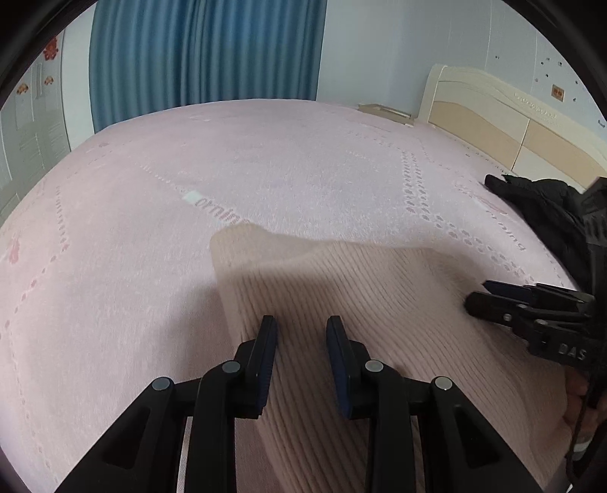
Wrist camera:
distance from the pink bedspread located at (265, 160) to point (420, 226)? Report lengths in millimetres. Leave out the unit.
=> 289
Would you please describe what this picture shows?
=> A wide-angle view shows black gripper jaws in front of a ribbed beige cloth on a bed with a pale pink cover, with a blue curtain, a cream headboard, a dark cloth and a second black gripper also in view.
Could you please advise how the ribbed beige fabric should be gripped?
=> Gently, by pinching an edge
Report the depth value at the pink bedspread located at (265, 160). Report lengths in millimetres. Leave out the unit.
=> 400
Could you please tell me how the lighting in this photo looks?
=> Soft and fairly dim
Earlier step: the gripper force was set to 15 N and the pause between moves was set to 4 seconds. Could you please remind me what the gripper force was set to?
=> The gripper force was set to 15 N.
